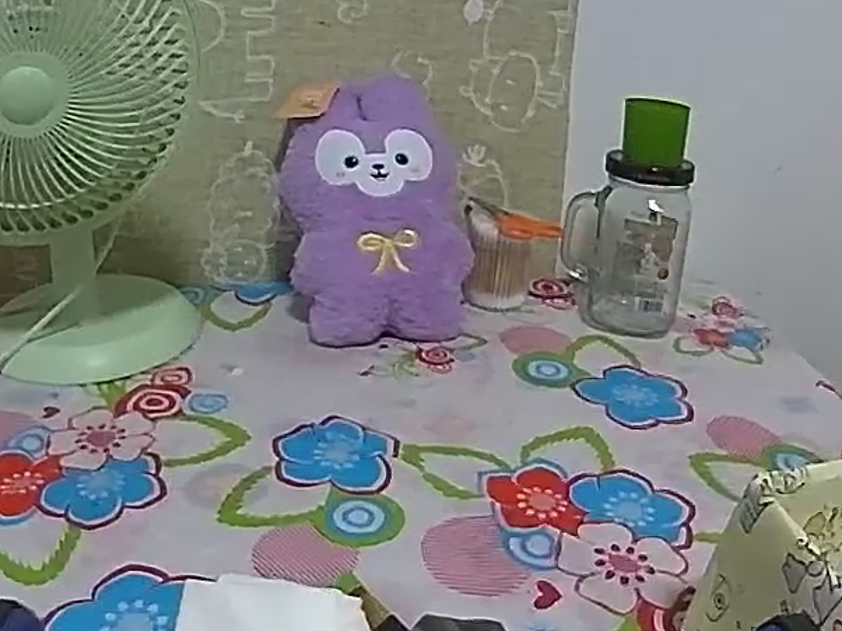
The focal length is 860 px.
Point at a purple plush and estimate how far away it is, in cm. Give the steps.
Pixel: (379, 220)
Edge pixels: (295, 226), (463, 201)
Size in pixels = √((463 - 295)² + (226 - 201)²) = 170 px
True size ≈ 13.3 cm
Depth = focal length · true size / size in pixels = 860 · 13.3 / 170 = 67.3 cm
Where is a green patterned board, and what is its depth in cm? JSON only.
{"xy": [495, 59], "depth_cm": 71.0}
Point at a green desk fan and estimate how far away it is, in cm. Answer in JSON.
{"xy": [30, 115], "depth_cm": 44.9}
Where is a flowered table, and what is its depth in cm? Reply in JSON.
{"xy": [453, 451], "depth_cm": 51.6}
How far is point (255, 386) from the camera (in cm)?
58.0
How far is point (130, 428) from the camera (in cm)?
52.4
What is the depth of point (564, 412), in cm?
56.1
